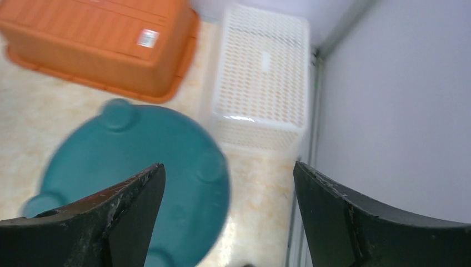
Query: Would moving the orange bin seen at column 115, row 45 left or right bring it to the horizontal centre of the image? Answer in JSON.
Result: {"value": "right"}
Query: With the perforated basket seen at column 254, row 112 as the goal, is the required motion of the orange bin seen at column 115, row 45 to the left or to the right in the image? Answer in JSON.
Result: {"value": "right"}
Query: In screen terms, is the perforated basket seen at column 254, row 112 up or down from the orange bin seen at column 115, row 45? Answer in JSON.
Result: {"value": "down"}
